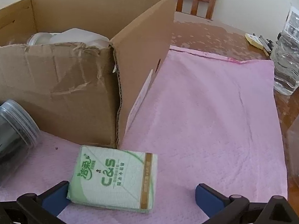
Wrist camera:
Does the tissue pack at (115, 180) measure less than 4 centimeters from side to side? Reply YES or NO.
NO.
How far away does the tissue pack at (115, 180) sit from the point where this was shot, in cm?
Roughly 13.2 centimeters.
